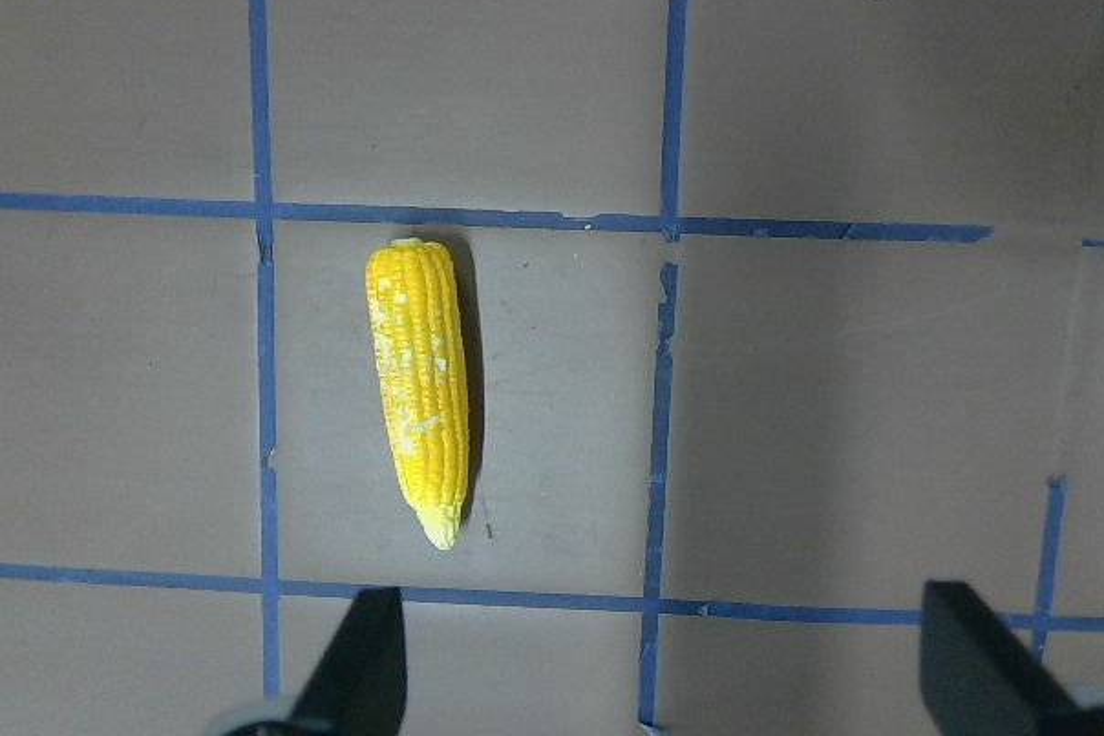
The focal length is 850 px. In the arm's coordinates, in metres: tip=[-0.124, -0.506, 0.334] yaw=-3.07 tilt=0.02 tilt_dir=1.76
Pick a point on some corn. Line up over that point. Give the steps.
Corn: at (421, 360)
Where the gripper would land: (613, 321)
Error right in the image ≈ -0.105 m
Error up in the image ≈ -0.013 m
Image right, in the arm's axes = (cos(yaw), sin(yaw)) = (cos(-3.07), sin(-3.07)) = (-0.997, -0.072)
Image up, in the arm's axes = (-sin(yaw), cos(yaw)) = (0.072, -0.997)
Move = error right × image right + error up × image up = -0.105 × (-0.997, -0.072) + (-0.013) × (0.072, -0.997) = (0.104, 0.021) m
Goal = tip + move = (-0.124, -0.506) + (0.104, 0.021) = (-0.020, -0.485) m
Length of the move = √(0.104² + 0.021²) = 0.106 m
Lined up to begin with (within 0.02 m)? 0.106 ≥ 0.02, so no
